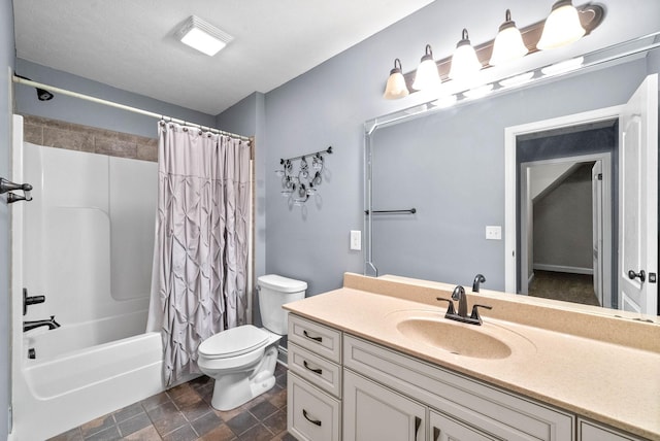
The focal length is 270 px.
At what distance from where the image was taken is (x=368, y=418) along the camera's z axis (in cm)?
108

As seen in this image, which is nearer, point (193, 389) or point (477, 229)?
point (477, 229)

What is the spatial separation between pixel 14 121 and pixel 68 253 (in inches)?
50.7

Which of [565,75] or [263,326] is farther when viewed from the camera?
[263,326]

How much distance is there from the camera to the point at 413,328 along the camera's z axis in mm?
1243

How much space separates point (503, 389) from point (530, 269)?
0.66 m

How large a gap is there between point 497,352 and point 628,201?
0.75 m

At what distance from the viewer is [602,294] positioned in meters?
1.07

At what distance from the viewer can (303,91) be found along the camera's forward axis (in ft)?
7.47

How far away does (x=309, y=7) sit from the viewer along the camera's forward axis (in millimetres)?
1580

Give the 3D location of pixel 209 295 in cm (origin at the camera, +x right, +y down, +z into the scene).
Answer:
(-98, 61, 221)

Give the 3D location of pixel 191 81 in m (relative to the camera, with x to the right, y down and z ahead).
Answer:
(-1.23, -1.23, 2.41)

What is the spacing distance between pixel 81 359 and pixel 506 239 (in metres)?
2.49

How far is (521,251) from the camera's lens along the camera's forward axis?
124cm

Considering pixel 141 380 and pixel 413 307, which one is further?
pixel 141 380

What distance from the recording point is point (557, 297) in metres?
1.16

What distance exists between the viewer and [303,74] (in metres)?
2.28

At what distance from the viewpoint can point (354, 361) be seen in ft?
3.71

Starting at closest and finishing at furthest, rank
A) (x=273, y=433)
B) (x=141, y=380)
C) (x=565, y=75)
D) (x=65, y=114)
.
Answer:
(x=565, y=75)
(x=273, y=433)
(x=141, y=380)
(x=65, y=114)

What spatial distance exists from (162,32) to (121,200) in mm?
1557

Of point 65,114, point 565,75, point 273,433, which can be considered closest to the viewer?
point 565,75

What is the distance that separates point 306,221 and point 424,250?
3.41ft

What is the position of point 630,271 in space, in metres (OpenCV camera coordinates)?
(1.12, 0.19, 1.00)
